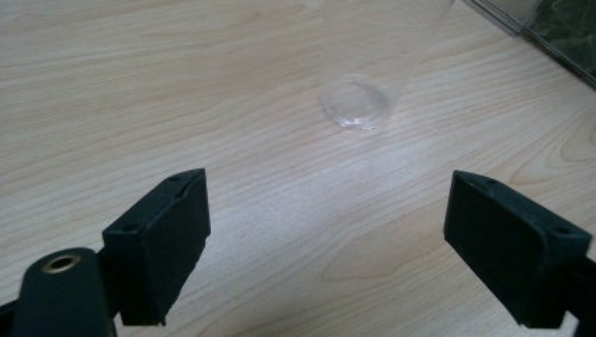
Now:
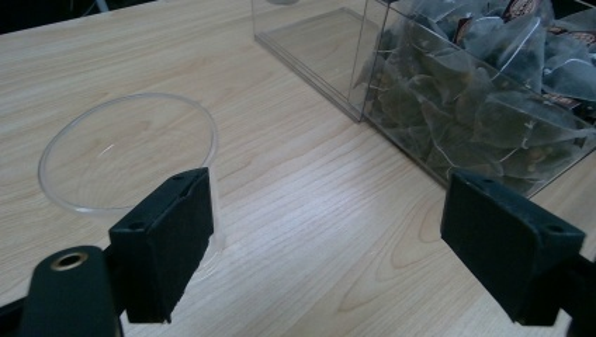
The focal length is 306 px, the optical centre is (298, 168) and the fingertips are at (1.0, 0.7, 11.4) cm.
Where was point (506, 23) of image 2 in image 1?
out of view
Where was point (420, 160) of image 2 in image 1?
[590, 75]
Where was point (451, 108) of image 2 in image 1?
out of view
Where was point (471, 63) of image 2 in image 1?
out of view
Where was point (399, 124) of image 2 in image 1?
[575, 33]
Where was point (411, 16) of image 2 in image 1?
out of view
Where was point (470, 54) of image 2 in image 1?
out of view
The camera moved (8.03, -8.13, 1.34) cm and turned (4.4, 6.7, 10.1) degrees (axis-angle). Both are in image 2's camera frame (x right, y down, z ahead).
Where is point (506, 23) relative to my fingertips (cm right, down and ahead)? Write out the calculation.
Same point in image 1: out of view, so can't triangulate
Depth ≈ 19.7 cm
Right of the camera ≈ 13.5 cm
Down from the camera ≈ -9.5 cm
From the fingertips = (right, down, depth) - fingertips = (13.5, -9.5, 19.7) - (1.0, 0.7, 11.4) = (12.5, -10.2, 8.3) cm
Between the fingers? no
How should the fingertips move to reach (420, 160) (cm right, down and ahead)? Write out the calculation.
Same point in image 1: (590, 75)
Lens distortion: small
Corrected for the turn = (590, 75) rotated by (-4.4, -6.7, -10.1) degrees = (507, 66)
Disparity in y = 66 - 160 = -94 px
Pixels from centre = 66 - 168 = -102 px
Depth = (focal length * move down - pixels from centre * move ahead) / disparity = (306 * (-8.13) - (-102) * 1.34) / (-94) = (-2487.78 - (-136.68)) / (-94) = -2351.1 / (-94) = 25.0 cm
Right of the camera = (x - centre x) * depth / focal length = (420 - 298) * 25.0 / 306 = 10.0 cm
Down from the camera = (y - centre y) * depth / focal length = (160 - 168) * 25.0 / 306 = -0.7 cm
From the fingertips = (right, down, depth) - fingertips = (10.0, -0.7, 25.0) - (1.0, 0.7, 11.4) = (9.0, -1.4, 13.6) cm
Between the fingers? no
